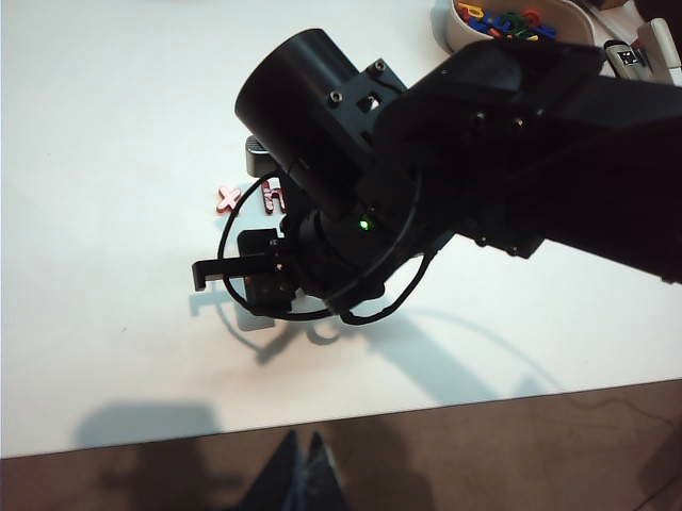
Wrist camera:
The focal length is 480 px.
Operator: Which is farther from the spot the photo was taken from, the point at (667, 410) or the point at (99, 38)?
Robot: the point at (667, 410)
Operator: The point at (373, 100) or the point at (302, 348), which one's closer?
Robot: the point at (373, 100)
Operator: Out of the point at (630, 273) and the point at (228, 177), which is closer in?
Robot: the point at (228, 177)
